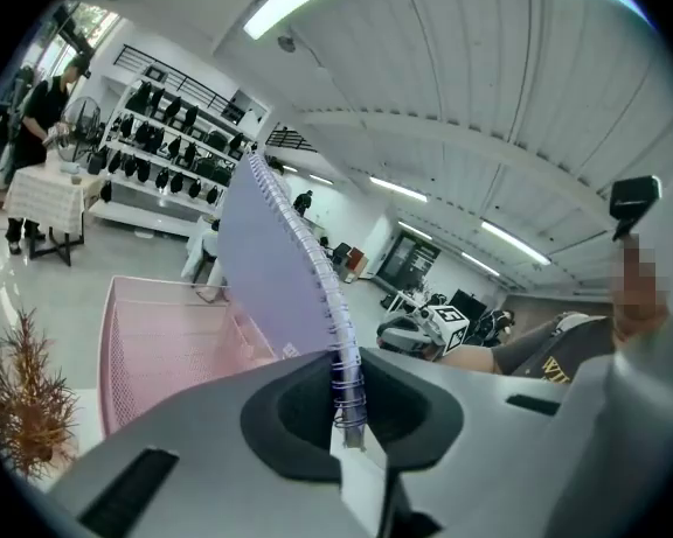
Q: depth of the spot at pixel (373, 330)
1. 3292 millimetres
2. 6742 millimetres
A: 1
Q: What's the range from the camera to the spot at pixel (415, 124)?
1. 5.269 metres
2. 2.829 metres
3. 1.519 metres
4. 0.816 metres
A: 3
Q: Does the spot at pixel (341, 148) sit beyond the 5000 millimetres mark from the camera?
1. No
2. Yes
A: 1
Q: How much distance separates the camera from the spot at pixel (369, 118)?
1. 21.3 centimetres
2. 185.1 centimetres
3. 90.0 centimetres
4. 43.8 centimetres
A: 2
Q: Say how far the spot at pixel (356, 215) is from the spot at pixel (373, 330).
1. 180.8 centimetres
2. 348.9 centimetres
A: 2
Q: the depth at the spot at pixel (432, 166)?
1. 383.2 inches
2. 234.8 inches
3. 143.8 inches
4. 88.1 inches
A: 4
